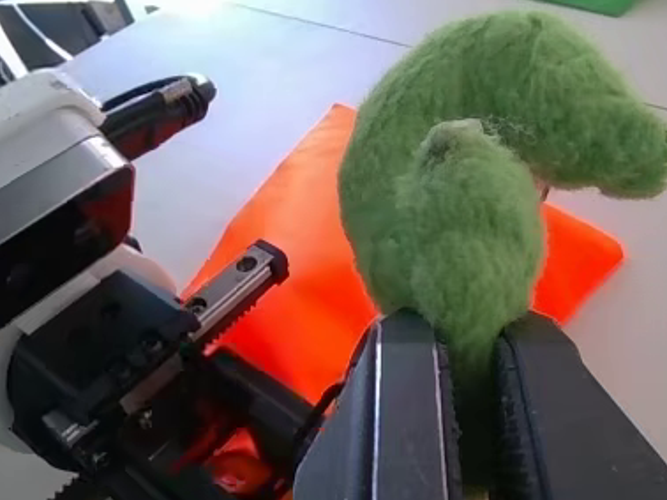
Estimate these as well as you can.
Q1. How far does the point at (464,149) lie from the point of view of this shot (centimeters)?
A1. 9.1 cm

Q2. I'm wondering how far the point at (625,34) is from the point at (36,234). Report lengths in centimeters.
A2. 37.3 cm

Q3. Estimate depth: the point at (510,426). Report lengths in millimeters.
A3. 70 mm

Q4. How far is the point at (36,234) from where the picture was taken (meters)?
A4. 0.148 m

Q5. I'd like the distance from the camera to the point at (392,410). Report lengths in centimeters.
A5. 6.7 cm

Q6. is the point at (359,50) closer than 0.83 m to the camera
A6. yep

